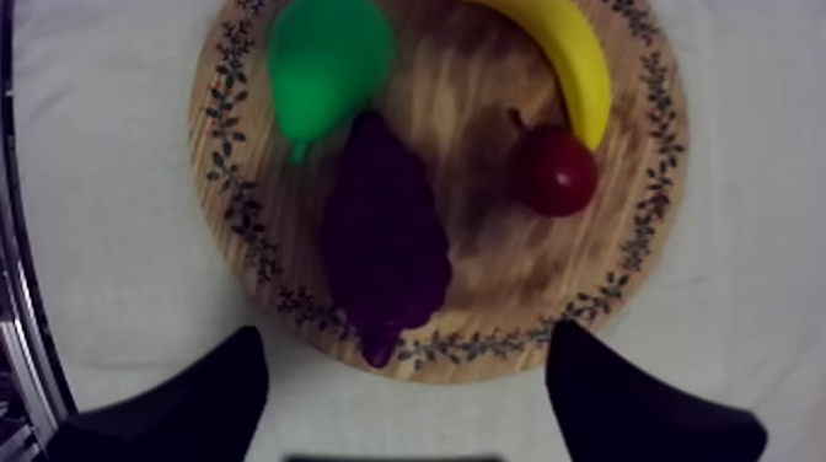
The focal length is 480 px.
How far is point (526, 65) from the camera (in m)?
0.259
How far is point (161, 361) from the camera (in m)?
0.261
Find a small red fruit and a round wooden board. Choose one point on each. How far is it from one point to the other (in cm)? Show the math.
Small red fruit: pixel (554, 178), depth ≈ 23.5 cm
Round wooden board: pixel (543, 269), depth ≈ 27.8 cm
Difference across the image ≈ 4.9 cm
Depth difference = 27.8 − 23.5 = 4.3 cm
Straight-line distance = √(difference across the image² + depth difference²) = √(4.9² + 4.3²) = 6.5 cm
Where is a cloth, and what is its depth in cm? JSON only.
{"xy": [720, 324], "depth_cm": 31.4}
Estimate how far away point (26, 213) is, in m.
0.232
